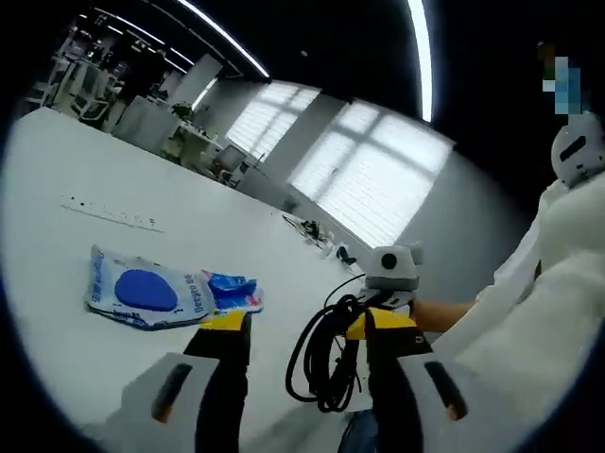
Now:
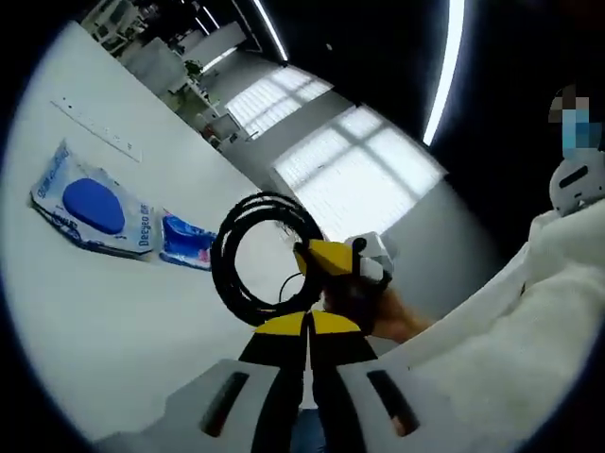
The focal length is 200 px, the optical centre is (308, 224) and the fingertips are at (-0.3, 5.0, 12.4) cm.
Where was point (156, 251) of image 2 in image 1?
[211, 311]
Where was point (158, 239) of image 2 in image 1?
[209, 301]
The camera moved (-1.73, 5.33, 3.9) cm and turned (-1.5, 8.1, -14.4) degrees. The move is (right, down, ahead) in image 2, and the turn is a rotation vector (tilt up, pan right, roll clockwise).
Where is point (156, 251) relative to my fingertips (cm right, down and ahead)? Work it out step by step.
Match in image 1: (211, 311)
Lens distortion: too large to triangulate
Estimated depth ~ 23.5 cm
Right of the camera ~ -23.0 cm
Down from the camera ~ 4.2 cm
From the fingertips = (right, down, depth) - fingertips = (-23.0, 4.2, 23.5) - (-0.3, 5.0, 12.4) = (-22.7, -0.8, 11.1) cm
Is that point where the fingertips would close? no
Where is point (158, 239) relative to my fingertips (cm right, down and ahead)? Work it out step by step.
Match in image 1: (209, 301)
Lens distortion: too large to triangulate
Estimated depth ~ 23.1 cm
Right of the camera ~ -22.0 cm
Down from the camera ~ 2.2 cm
From the fingertips = (right, down, depth) - fingertips = (-22.0, 2.2, 23.1) - (-0.3, 5.0, 12.4) = (-21.7, -2.8, 10.7) cm
Is that point where the fingertips would close? no
